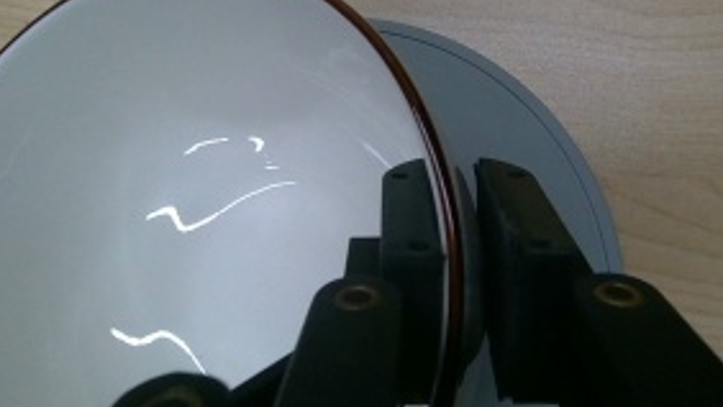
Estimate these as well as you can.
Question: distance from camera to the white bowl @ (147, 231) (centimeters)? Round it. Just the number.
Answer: 17

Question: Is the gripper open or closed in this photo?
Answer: The gripper is partly open, with its two fingers on either side of a rim.

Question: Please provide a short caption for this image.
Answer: Gripper at the rim of a dish

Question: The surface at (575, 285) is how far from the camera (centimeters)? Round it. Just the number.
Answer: 7

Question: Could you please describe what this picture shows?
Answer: The picture shows a dark two-fingered gripper positioned around the brown rim of a glossy white dish, with a round grey object beneath it on a light wood-grain surface.

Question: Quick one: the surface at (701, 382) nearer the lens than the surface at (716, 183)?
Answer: yes

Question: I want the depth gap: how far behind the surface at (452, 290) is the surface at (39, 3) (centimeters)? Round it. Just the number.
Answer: 12

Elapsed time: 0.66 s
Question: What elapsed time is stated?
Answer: The stated elapsed time is 0.66 s.

